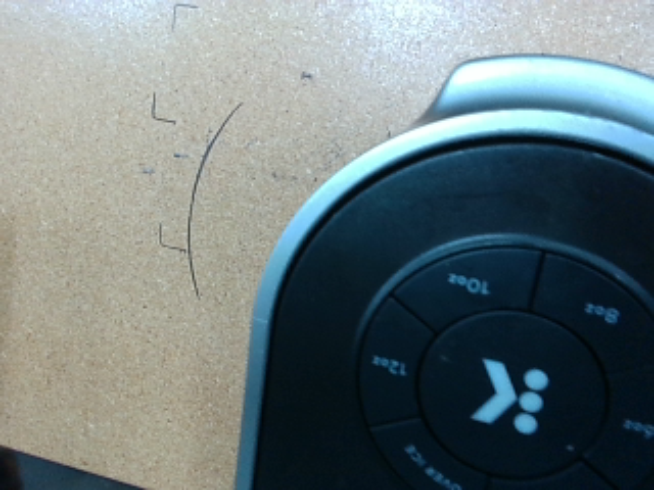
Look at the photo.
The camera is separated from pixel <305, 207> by 13.7 centimetres.
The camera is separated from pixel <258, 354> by 14.8 centimetres.
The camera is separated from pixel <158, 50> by 46.1 centimetres.
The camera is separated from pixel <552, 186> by 12.2 centimetres.
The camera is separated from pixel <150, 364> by 53.2 centimetres.
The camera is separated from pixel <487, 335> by 13.3 centimetres.
